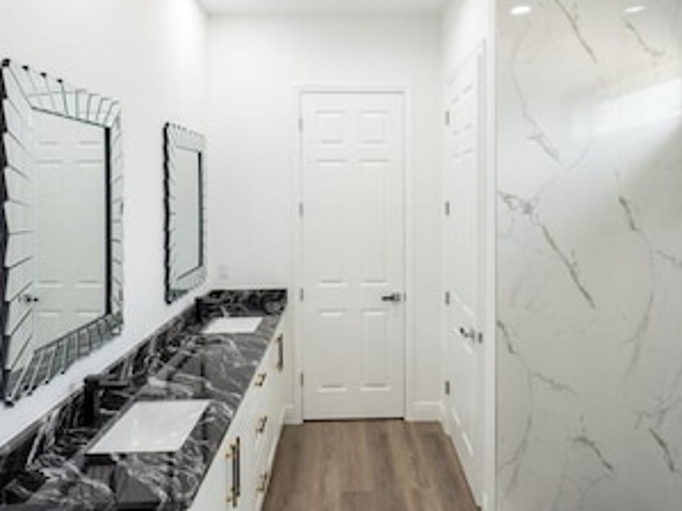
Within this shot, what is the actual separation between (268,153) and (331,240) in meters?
0.73

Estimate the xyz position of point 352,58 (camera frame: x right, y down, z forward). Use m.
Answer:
(0.08, -1.33, 3.80)

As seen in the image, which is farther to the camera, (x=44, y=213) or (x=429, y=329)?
(x=429, y=329)

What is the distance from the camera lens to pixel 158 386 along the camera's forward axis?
2.42 m

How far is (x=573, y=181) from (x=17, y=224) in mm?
2158

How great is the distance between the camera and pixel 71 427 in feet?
6.66

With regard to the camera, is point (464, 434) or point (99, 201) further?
point (464, 434)

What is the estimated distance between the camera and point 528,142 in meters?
2.54

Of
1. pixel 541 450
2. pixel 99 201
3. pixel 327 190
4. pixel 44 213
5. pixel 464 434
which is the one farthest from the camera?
pixel 327 190

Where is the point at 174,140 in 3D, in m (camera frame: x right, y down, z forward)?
(-0.86, -0.61, 3.03)

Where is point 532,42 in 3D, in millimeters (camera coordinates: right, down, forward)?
(857, -955, 2489)

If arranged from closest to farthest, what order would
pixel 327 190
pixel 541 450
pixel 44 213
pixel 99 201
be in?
pixel 44 213 < pixel 99 201 < pixel 541 450 < pixel 327 190

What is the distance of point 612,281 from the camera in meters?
2.60

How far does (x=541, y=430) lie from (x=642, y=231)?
100 cm

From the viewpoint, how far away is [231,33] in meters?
3.80

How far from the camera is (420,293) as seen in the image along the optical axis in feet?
13.0

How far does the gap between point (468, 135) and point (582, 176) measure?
2.17 feet

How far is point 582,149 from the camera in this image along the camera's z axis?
2538 mm

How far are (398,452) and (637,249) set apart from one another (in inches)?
73.4

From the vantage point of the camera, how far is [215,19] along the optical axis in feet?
12.4

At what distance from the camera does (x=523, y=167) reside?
2.55 meters

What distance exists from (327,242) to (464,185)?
1.15 meters

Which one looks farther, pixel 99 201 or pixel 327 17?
pixel 327 17
